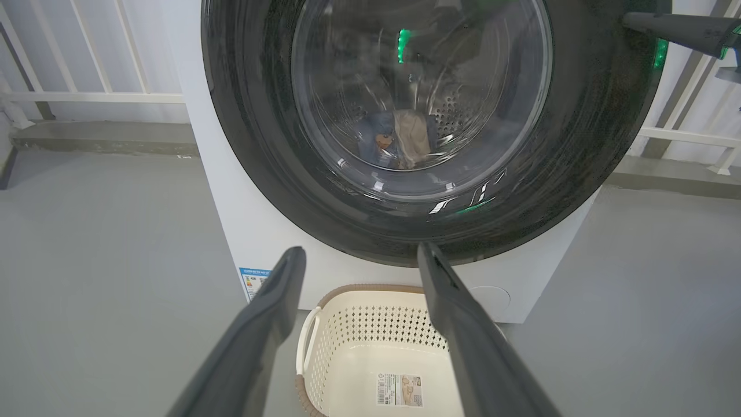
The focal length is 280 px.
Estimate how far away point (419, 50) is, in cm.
31.7
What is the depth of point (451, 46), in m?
0.309
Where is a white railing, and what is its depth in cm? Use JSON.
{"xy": [87, 95], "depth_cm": 99.5}
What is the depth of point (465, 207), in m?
0.375
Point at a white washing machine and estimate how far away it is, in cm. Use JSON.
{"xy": [245, 216], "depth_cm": 43.7}
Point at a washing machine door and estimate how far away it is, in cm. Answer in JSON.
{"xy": [579, 145], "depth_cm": 30.9}
